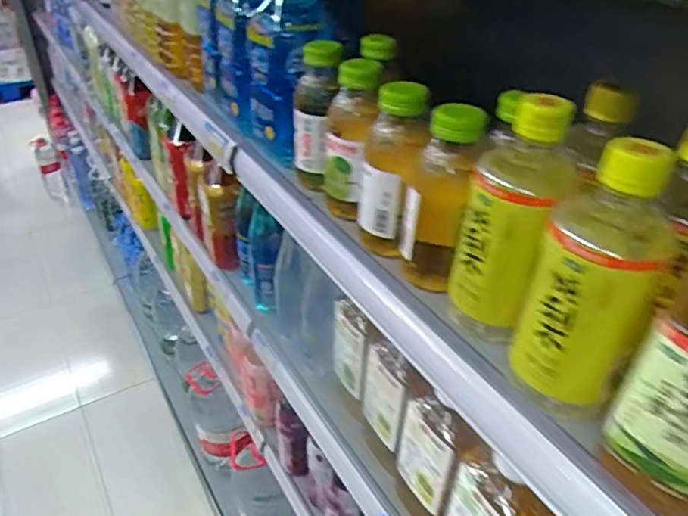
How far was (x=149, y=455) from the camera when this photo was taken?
162.0 cm

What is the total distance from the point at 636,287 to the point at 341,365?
44.1 centimetres

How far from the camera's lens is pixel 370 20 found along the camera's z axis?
0.989 meters

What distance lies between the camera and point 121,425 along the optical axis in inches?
66.73

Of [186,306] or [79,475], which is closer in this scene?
[186,306]

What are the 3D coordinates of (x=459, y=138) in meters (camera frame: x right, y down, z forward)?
(0.082, -0.086, 0.410)

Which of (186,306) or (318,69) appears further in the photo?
(186,306)

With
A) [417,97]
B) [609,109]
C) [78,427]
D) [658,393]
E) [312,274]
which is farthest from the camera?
[78,427]

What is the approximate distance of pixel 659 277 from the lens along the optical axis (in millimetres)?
309

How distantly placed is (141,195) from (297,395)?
2.987 feet

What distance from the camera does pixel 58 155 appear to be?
101.78 inches

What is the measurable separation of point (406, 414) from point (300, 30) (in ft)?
1.300

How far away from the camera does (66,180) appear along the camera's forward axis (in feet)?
8.688

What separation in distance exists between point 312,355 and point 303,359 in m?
0.028

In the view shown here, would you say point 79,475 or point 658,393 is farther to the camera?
point 79,475

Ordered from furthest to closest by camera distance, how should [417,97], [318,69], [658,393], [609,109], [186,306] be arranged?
[186,306]
[318,69]
[417,97]
[609,109]
[658,393]

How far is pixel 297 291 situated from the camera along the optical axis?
762 mm

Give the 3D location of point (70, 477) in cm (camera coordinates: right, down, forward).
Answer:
(-84.2, 67.5, 170.4)

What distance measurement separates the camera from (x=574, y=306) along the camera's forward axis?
0.324 meters

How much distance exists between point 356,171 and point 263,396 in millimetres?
619

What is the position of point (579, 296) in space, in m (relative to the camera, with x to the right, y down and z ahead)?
(0.130, 0.021, 0.319)

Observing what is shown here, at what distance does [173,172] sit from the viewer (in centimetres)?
106.0

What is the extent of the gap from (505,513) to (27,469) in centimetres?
171.4
